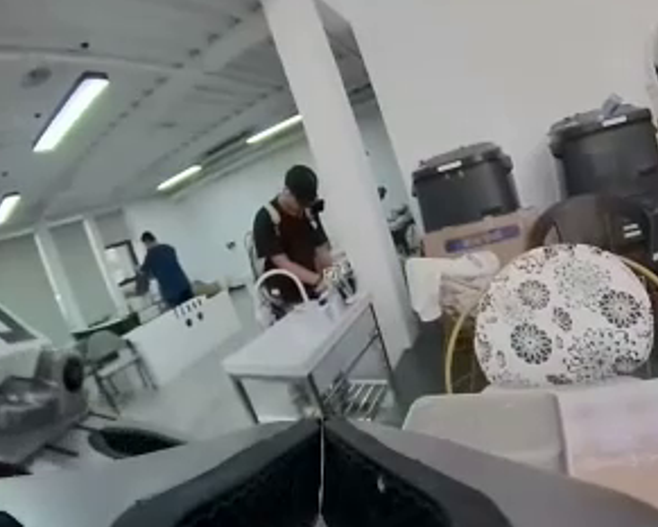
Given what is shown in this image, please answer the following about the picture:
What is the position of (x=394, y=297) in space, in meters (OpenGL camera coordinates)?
(0.389, -0.202, -2.006)

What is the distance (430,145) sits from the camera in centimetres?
246.5

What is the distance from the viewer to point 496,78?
2.131 metres

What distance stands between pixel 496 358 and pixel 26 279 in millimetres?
6097

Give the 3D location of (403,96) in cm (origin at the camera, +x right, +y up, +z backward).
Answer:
(58.0, 128.2, -244.2)

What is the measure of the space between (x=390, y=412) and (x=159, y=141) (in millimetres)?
4217

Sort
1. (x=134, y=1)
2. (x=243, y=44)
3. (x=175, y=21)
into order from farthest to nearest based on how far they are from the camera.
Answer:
(x=243, y=44), (x=175, y=21), (x=134, y=1)

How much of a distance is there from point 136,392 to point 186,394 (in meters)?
0.818

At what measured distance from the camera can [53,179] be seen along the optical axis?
3624 millimetres

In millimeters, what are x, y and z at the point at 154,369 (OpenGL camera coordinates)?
(-1915, -1187, -3444)

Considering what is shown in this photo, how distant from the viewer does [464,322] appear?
2.817ft

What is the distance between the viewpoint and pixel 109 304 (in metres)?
5.006

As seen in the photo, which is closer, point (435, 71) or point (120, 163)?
point (435, 71)

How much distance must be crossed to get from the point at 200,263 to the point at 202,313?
4.331ft

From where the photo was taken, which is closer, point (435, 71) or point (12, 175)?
point (435, 71)

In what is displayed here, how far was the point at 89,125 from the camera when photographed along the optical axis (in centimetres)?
288.4

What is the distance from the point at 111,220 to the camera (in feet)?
15.707

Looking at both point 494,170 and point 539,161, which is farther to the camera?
point 539,161

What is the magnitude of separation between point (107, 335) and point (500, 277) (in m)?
3.869

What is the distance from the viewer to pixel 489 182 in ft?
5.783

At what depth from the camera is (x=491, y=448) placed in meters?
0.395

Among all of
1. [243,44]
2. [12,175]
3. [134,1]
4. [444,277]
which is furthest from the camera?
[12,175]

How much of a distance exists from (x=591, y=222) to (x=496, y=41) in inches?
59.54
